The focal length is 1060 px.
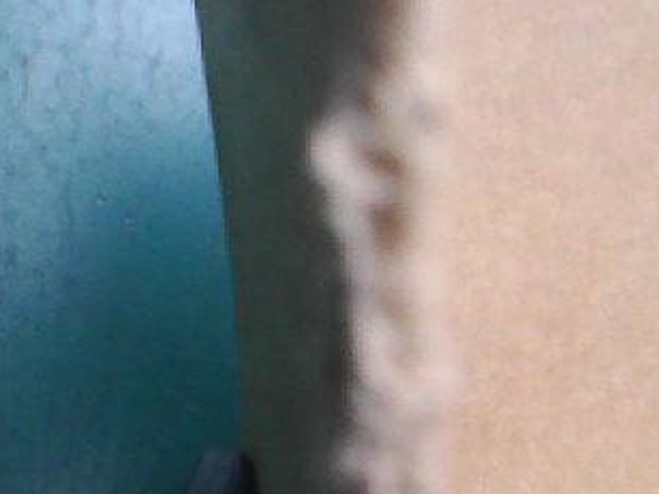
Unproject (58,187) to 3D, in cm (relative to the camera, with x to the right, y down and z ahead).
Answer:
(-8.2, -1.8, 31.5)

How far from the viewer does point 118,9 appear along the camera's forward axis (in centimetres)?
32.3

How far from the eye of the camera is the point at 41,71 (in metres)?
0.316

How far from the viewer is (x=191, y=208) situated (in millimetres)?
326

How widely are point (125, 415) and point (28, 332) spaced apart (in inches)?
1.51

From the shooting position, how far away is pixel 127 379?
0.318m

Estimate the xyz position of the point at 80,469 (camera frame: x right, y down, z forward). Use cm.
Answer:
(-7.4, 6.7, 31.3)

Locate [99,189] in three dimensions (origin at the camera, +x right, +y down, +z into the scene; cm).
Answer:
(-7.0, -1.8, 31.9)

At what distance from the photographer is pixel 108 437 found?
0.316 metres

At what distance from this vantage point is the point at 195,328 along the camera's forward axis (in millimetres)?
325

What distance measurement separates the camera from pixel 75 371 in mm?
314

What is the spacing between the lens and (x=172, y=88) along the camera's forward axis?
1.071 feet

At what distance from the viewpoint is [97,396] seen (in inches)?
12.42
